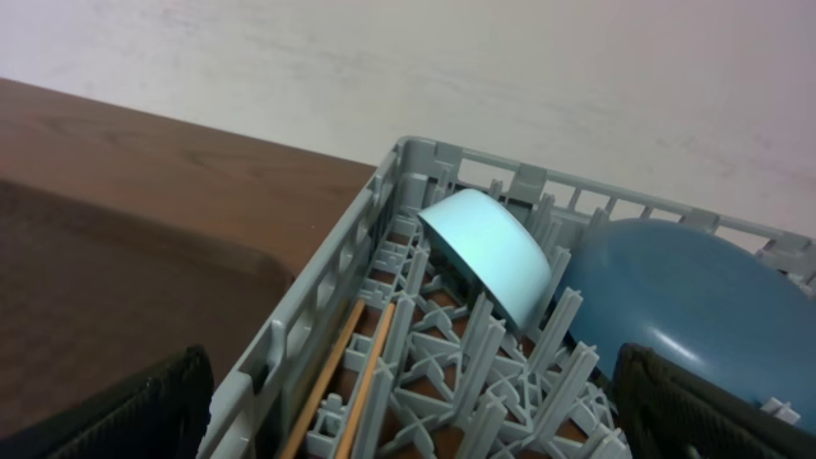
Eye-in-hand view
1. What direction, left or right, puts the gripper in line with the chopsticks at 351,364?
Left.
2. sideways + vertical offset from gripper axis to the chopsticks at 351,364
3.8 centimeters to the left, 13.8 centimeters down.
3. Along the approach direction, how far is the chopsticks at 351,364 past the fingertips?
15.4 centimeters.
